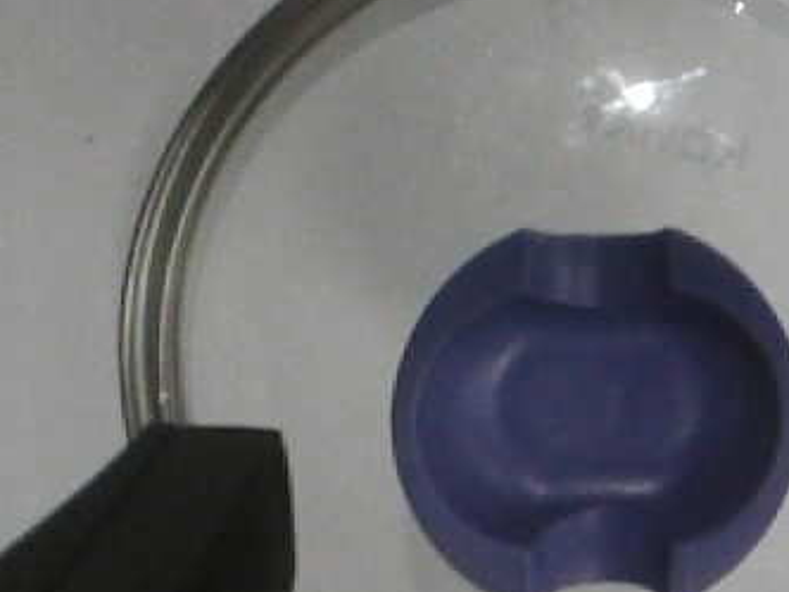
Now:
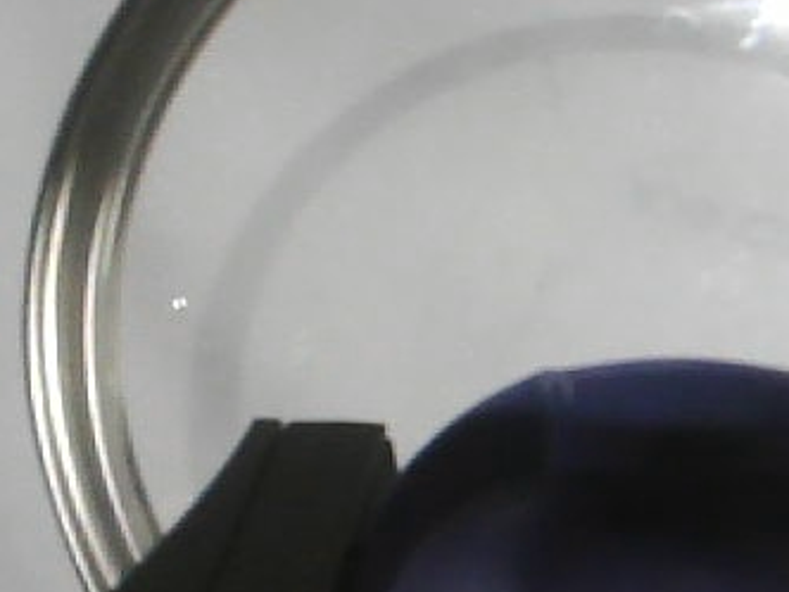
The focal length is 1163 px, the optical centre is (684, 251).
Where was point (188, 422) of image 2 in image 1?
[219, 305]
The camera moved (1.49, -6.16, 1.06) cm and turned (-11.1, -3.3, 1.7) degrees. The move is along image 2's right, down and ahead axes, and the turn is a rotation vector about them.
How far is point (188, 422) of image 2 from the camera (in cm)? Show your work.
In image 1: (219, 305)
Lens distortion: small
With the camera's turn undone = (219, 305) rotated by (11.1, 3.3, -1.7) degrees = (290, 92)
Disparity in y = 92 − 422 = -330 px
Pixels from centre = 92 − 251 = -159 px
Depth = (focal length × move down − pixels from centre × move ahead) ÷ disparity = (1163 × (-6.16) − (-159) × 1.06) ÷ (-330) = (-7164.08 − (-168.54)) ÷ (-330) = -6995.54 ÷ (-330) = 21.2 cm
